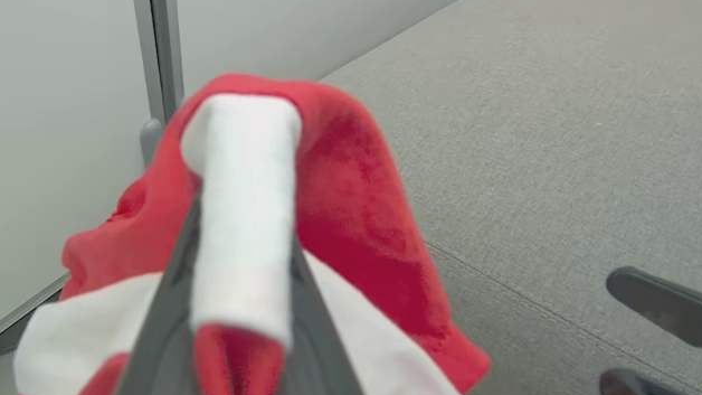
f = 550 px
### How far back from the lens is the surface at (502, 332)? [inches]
~17.3 in

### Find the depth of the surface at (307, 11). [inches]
~38.0 in

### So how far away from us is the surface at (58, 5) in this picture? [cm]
~54.2 cm

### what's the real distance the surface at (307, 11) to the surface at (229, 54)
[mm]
~207 mm

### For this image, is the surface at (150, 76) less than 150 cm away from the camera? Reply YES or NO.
YES

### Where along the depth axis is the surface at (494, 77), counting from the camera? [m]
~0.626 m

